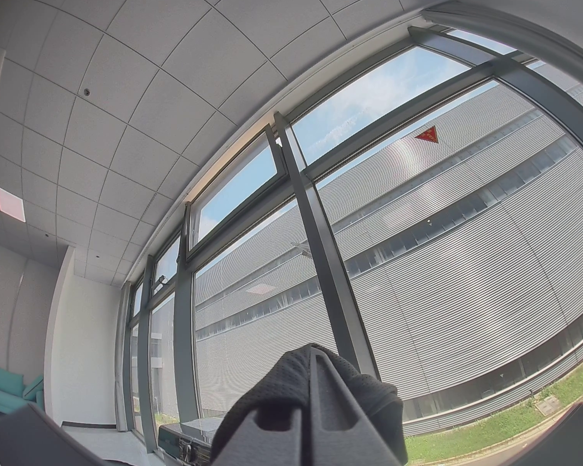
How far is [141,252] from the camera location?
2877mm

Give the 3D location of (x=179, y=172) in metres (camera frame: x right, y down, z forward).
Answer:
(-1.197, -0.654, 1.964)

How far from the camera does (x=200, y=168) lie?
78.14 inches

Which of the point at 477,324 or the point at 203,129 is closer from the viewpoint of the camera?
the point at 477,324

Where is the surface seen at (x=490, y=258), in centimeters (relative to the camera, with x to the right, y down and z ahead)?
(63.7, 7.4, 46.1)

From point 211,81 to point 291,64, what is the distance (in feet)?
2.125

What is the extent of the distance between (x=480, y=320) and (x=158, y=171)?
266.0cm

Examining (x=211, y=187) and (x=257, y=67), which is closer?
(x=257, y=67)

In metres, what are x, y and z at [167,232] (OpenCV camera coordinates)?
(-1.756, -0.030, 2.619)

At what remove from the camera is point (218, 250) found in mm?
1678

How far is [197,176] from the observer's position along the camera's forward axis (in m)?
1.993

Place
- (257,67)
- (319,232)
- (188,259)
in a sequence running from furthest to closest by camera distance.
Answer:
(188,259)
(257,67)
(319,232)

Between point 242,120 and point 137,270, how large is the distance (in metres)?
3.343

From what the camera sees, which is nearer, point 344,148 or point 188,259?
point 344,148

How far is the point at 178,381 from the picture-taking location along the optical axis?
129.1 cm

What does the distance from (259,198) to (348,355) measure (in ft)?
3.635

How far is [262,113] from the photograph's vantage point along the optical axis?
157.3cm

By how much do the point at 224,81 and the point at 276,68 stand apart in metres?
0.429

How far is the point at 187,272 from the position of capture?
1878 mm

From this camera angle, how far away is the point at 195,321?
1634 millimetres

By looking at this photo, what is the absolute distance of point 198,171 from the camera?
6.427 feet

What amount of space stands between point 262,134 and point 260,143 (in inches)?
3.38

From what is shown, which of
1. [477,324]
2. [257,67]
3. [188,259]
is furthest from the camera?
[188,259]
